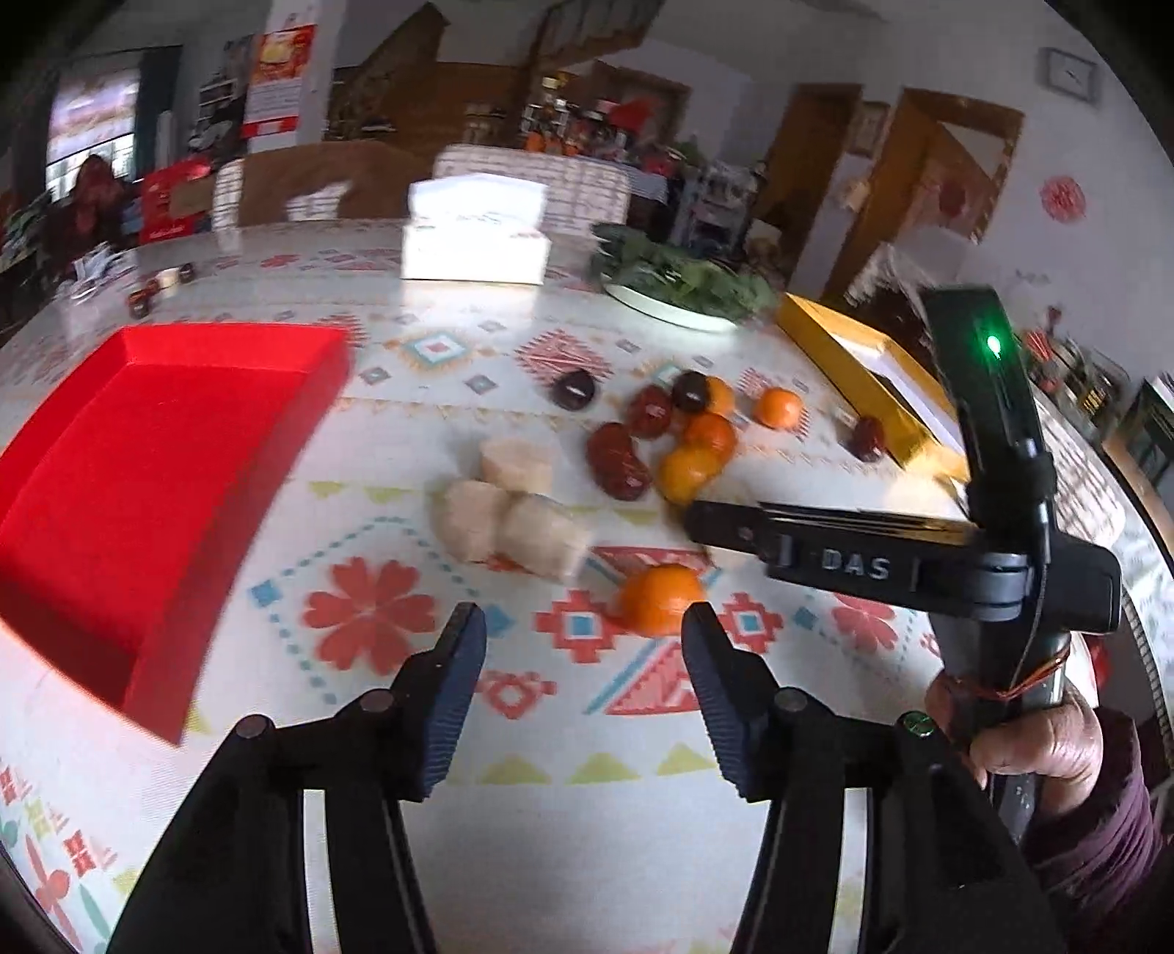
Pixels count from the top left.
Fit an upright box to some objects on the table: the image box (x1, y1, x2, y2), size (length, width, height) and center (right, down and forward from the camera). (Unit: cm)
beige cylindrical food piece: [497, 495, 591, 583], [3.5, 2.0, 2.6], [-1.8, 2.7, 18.0] cm
beige cylindrical food piece: [437, 480, 510, 562], [2.8, 2.7, 1.9], [-5.0, 1.8, 18.4] cm

